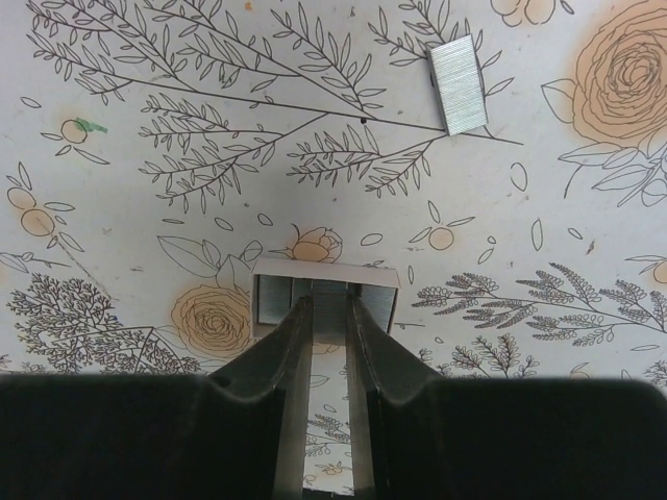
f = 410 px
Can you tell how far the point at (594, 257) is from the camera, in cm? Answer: 15.2
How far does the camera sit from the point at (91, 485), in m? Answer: 0.029
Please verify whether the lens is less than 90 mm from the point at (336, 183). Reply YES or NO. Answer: NO
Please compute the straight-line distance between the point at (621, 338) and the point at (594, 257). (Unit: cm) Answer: 4.5
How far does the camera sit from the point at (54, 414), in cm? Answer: 3.2
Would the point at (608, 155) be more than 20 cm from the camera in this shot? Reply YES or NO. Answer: NO
